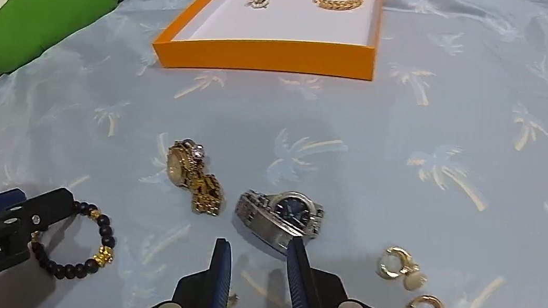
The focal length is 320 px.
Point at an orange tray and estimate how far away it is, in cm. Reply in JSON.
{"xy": [268, 60], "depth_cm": 25.3}
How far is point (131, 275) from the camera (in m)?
0.156
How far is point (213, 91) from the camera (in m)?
0.258
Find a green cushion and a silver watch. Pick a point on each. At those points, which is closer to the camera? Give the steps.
Green cushion: pixel (35, 1), depth ≈ 41.7 cm
Silver watch: pixel (281, 218), depth ≈ 15.1 cm
Compare the depths: 15.1 < 41.7
Answer: silver watch
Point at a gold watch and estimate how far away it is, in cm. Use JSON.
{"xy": [195, 177], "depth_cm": 18.1}
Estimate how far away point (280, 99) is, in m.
0.236
